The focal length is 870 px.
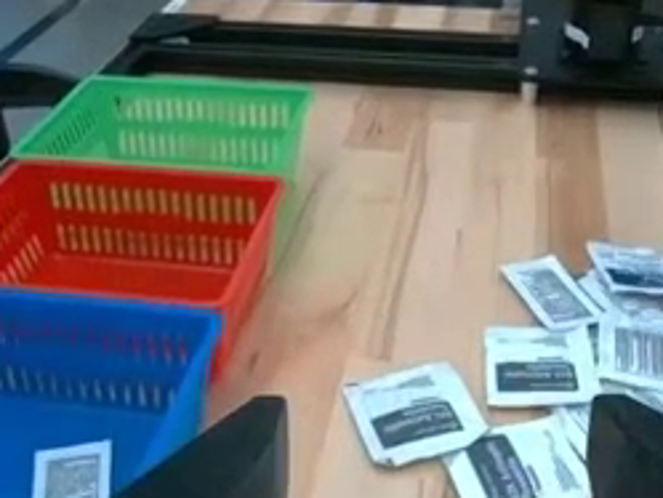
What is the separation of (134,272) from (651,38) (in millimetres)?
435

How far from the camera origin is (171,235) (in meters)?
0.48

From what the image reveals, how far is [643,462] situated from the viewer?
8.7 cm

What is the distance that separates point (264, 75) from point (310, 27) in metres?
0.07

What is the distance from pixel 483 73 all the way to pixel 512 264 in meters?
0.23

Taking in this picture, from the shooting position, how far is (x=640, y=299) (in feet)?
1.45

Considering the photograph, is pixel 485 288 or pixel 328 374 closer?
pixel 328 374

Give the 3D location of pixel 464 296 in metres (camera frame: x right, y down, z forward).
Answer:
(0.071, 0.026, 0.454)

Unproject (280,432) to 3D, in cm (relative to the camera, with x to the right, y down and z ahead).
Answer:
(-0.6, 2.1, 9.6)

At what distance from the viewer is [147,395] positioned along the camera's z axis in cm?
38.2

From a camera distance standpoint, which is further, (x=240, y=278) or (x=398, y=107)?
(x=398, y=107)

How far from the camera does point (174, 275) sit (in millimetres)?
475

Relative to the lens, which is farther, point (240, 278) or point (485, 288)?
point (485, 288)

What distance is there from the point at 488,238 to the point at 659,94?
0.23 metres

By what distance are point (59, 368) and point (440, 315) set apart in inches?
7.33

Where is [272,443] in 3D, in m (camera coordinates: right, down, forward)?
(-0.006, 0.021, 0.091)

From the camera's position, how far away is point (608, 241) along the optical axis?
0.49 m

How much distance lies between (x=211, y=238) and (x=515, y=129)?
0.26m

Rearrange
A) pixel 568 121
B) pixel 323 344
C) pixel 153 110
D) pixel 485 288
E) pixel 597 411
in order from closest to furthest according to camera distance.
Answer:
pixel 597 411 < pixel 323 344 < pixel 485 288 < pixel 153 110 < pixel 568 121

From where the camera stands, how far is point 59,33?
3.12m

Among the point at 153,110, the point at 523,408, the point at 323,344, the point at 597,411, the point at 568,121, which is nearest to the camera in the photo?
the point at 597,411

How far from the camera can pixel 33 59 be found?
9.595 feet

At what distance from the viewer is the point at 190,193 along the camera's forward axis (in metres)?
0.46
